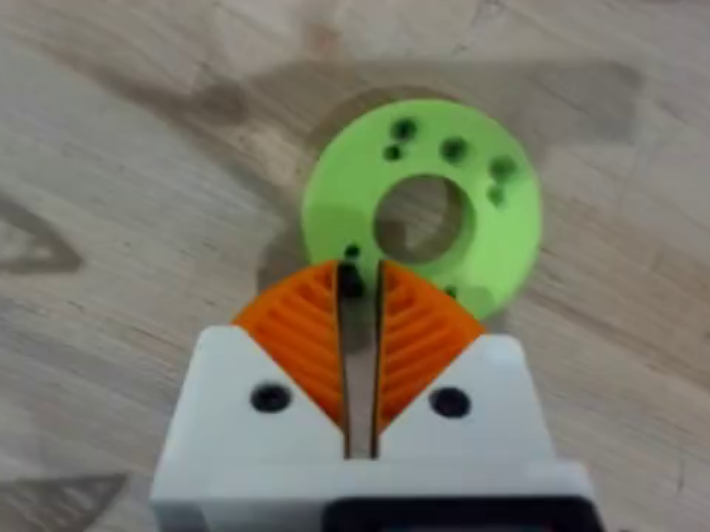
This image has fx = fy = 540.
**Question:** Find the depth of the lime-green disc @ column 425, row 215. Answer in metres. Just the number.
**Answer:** 0.22

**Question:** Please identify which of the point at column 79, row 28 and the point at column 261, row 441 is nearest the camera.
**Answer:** point at column 261, row 441

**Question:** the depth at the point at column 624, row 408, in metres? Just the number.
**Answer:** 0.25

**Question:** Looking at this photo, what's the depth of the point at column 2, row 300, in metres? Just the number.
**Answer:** 0.22

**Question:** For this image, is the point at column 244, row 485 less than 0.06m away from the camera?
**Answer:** no

